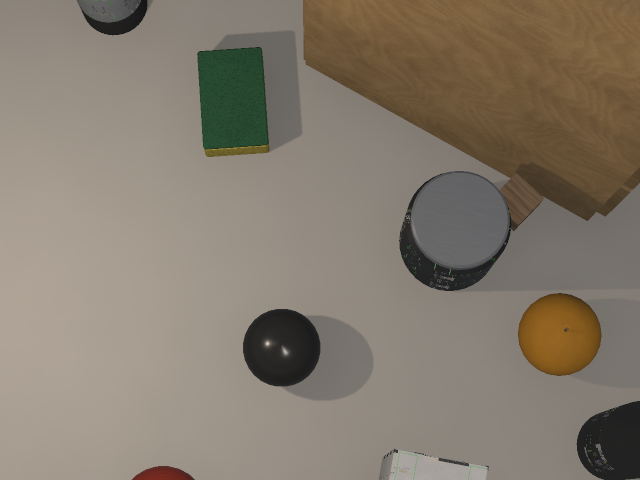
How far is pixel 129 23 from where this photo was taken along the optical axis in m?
1.465

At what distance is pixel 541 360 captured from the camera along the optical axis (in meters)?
1.389

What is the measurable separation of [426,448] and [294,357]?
5.89 inches

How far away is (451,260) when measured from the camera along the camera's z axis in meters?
1.328

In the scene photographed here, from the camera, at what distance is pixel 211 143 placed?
4.694ft

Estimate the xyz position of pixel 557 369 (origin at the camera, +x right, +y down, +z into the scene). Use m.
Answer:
(0.201, 0.110, 1.391)

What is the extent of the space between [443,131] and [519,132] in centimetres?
13.5

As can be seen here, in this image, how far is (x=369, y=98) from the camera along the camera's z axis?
4.829ft

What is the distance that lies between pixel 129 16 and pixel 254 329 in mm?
301

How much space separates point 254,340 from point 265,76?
0.251 metres

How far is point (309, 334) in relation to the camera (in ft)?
4.550

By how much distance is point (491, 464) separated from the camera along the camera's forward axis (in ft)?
4.673

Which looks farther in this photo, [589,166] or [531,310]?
[531,310]

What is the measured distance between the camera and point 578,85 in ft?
3.713

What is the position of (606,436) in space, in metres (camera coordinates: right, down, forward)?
(0.225, 0.154, 1.289)

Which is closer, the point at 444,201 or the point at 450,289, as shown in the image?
the point at 444,201
